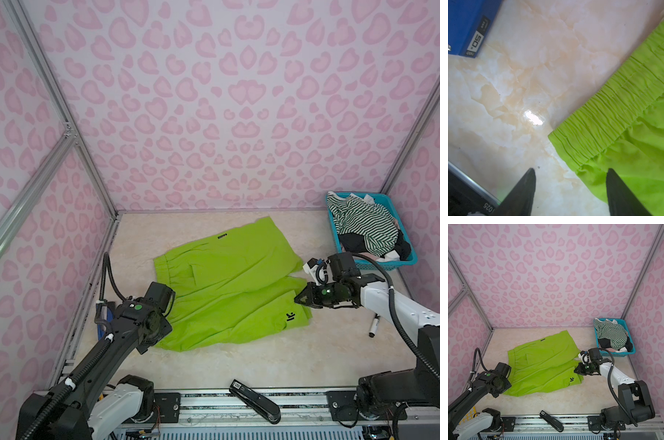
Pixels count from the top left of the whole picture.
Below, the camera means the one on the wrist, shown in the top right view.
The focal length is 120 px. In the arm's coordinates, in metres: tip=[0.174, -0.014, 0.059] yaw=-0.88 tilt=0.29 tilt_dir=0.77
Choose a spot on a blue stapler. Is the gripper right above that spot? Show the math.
Blue stapler: at (456, 25)
Spot straight below the gripper: (569, 146)
Offset right in the picture ≈ -0.100 m
Offset up in the picture ≈ 0.113 m
Picture right, in the arm's axes = (cos(yaw), sin(yaw)) = (cos(-0.88), sin(-0.88)) = (0.637, -0.771)
Picture up, in the arm's axes = (-sin(yaw), cos(yaw)) = (0.771, 0.637)
Move = offset right × picture right + offset up × picture up = -0.100 × (0.637, -0.771) + 0.113 × (0.771, 0.637) = (0.023, 0.149) m
New position = tip + move = (0.174, -0.014) + (0.023, 0.149) = (0.197, 0.135) m
Length of the move = √(0.023² + 0.149²) = 0.151 m
Lined up (within 0.02 m)? 0.151 ≥ 0.02, so no
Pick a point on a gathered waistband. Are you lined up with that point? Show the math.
Gathered waistband: at (617, 113)
Spot straight below the gripper: (569, 146)
Offset right in the picture ≈ 0.051 m
Offset up in the picture ≈ 0.035 m
Picture right, in the arm's axes = (cos(yaw), sin(yaw)) = (cos(-0.88), sin(-0.88)) = (0.637, -0.771)
Picture up, in the arm's axes = (-sin(yaw), cos(yaw)) = (0.771, 0.637)
Move = offset right × picture right + offset up × picture up = 0.051 × (0.637, -0.771) + 0.035 × (0.771, 0.637) = (0.059, -0.017) m
New position = tip + move = (0.174, -0.014) + (0.059, -0.017) = (0.233, -0.031) m
Length of the move = √(0.059² + (-0.017)²) = 0.061 m
Lined up (within 0.02 m)? 0.061 ≥ 0.02, so no
